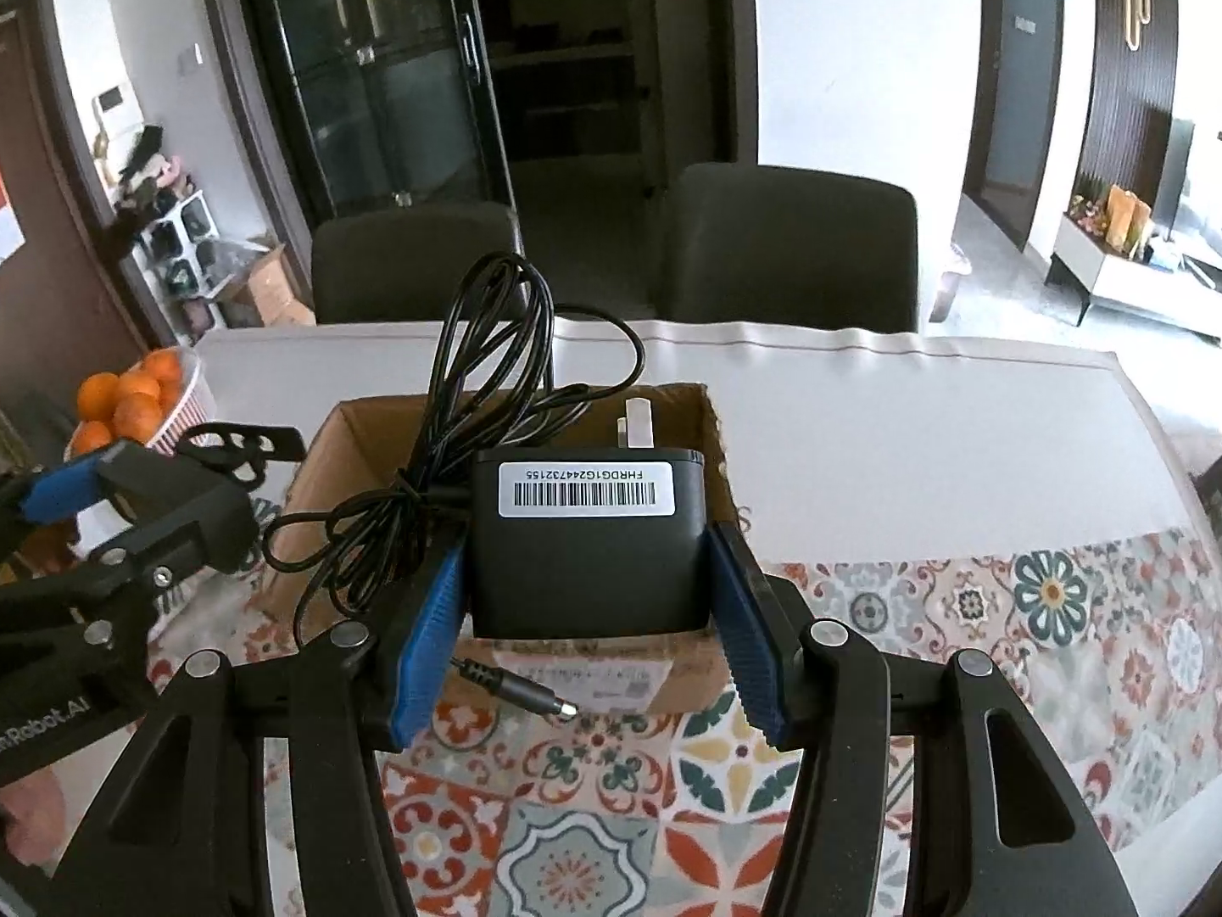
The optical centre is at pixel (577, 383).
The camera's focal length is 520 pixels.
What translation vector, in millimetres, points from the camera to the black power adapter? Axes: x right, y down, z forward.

(0, 30, 104)

